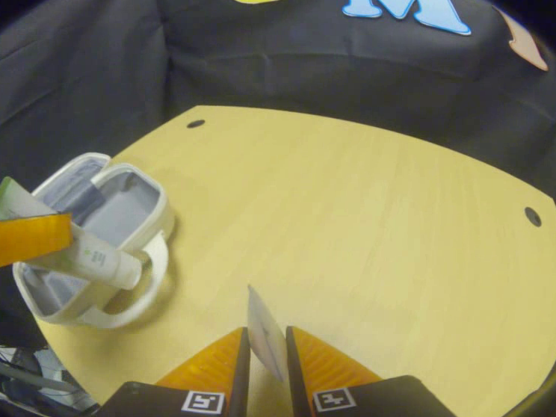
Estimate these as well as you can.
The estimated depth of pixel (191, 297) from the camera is 24 centimetres.
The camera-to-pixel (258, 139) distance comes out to 47 centimetres.
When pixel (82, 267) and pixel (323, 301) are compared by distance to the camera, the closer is pixel (82, 267).
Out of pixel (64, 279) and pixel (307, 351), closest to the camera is pixel (307, 351).
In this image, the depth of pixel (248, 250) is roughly 28 centimetres.
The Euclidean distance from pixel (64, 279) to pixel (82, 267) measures 20 centimetres.
